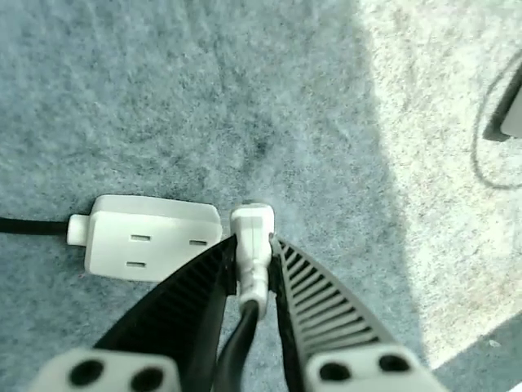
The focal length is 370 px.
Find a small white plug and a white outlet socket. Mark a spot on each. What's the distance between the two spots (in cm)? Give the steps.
Small white plug: at (251, 223), depth ~ 12.6 cm
White outlet socket: at (152, 237), depth ~ 14.7 cm
Gap across the image ~ 4.0 cm
Depth gap = 14.7 - 12.6 = 2.1 cm
Total distance = sqrt(gap across the image**2 + depth gap**2) = sqrt(4.0**2 + 2.1**2) = 4.5 cm
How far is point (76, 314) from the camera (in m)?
0.16
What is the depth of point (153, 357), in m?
0.08
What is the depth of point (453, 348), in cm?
30.4
